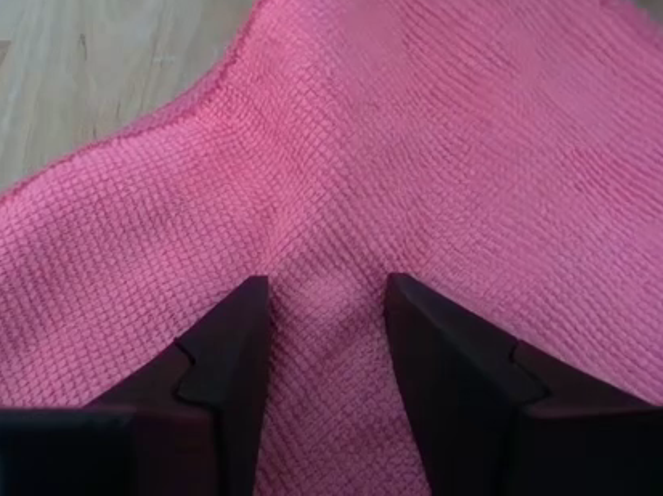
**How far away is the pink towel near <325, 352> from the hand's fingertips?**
12mm.

